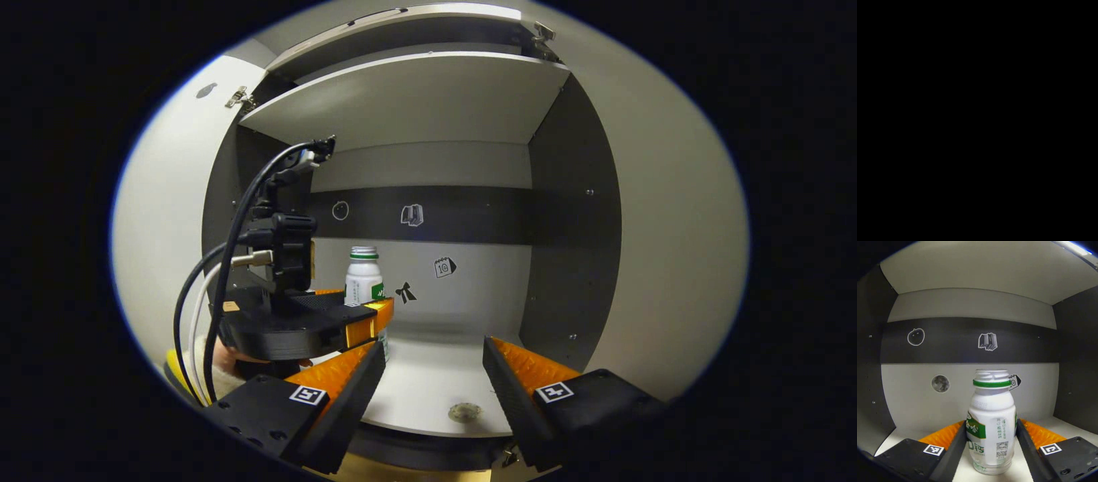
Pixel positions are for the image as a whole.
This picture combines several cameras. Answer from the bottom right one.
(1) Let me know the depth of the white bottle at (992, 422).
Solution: 93 mm
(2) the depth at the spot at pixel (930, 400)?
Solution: 236 mm
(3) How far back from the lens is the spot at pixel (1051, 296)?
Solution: 245 mm
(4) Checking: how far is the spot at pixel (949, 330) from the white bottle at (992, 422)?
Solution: 221 mm
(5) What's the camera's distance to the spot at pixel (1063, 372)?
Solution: 270 mm
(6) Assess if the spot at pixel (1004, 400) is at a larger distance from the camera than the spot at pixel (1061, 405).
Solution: no
